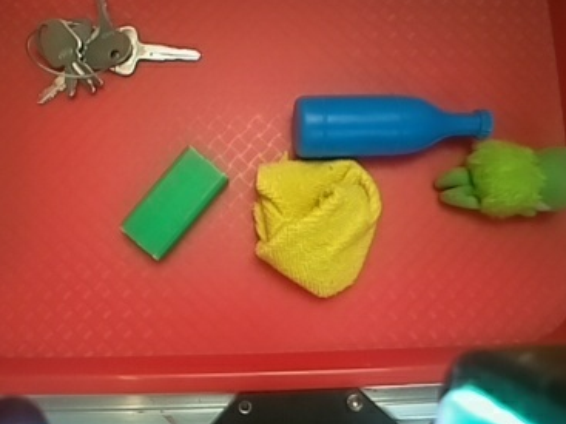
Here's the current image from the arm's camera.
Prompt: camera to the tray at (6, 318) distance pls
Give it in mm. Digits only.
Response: 281

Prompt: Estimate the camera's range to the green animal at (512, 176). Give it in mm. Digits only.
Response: 277

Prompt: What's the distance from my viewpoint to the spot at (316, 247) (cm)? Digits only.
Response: 26.6

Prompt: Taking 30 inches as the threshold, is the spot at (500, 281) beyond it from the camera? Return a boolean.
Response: false

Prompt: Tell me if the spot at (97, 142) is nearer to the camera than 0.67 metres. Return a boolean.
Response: true

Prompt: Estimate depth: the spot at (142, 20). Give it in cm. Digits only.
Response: 31.1

